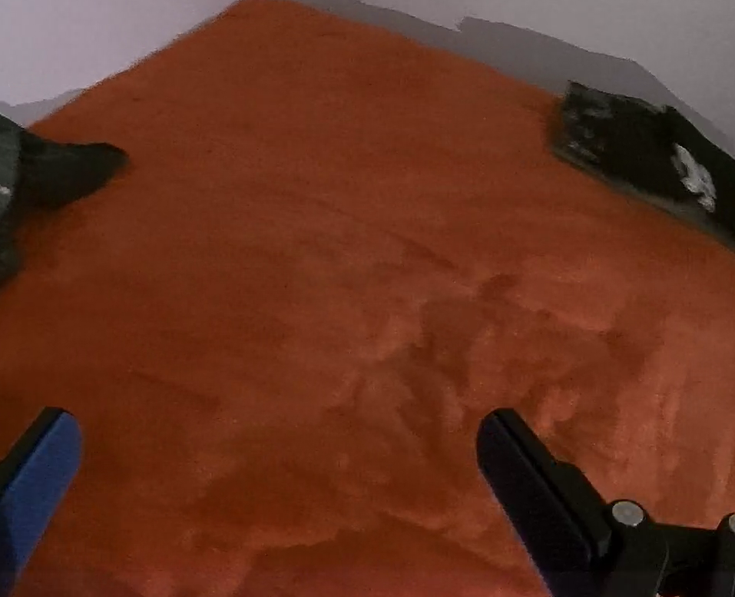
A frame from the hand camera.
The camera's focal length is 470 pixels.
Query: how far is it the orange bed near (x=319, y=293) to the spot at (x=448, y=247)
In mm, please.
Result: approximately 189 millimetres
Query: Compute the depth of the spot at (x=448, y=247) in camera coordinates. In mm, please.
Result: approximately 622 millimetres
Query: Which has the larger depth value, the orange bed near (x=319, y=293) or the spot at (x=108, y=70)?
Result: the spot at (x=108, y=70)
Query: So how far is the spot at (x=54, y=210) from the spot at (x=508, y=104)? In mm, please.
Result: approximately 833 millimetres
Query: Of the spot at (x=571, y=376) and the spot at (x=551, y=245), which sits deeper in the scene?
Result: the spot at (x=551, y=245)
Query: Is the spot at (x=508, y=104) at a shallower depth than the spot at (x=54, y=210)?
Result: no
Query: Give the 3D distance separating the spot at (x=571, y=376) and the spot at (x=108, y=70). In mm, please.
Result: approximately 990 millimetres
